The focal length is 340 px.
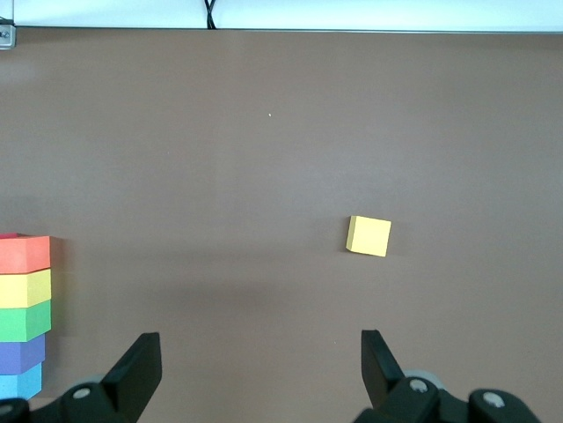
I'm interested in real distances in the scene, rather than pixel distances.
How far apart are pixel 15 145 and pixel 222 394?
2.087 ft

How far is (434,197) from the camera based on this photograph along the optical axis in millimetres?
640

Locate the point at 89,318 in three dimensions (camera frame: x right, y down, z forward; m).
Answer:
(-0.384, 0.208, 0.666)

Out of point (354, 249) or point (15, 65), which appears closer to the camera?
point (354, 249)

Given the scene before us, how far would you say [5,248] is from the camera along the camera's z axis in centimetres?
59.7

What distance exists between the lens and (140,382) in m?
0.127

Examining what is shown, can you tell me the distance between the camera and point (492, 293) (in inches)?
25.08

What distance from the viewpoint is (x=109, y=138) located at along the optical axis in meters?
0.661

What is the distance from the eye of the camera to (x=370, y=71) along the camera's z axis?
2.104 ft

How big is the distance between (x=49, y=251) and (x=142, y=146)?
0.907 feet

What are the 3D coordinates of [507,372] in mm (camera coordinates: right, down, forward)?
(423, 301, 637)

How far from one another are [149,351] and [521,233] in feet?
2.315

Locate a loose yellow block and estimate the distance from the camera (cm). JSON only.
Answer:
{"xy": [369, 236], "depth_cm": 58.6}

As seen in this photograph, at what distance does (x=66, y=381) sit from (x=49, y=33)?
68.5cm

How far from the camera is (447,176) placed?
638 millimetres

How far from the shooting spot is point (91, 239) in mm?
664

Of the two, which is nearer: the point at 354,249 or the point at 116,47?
the point at 354,249
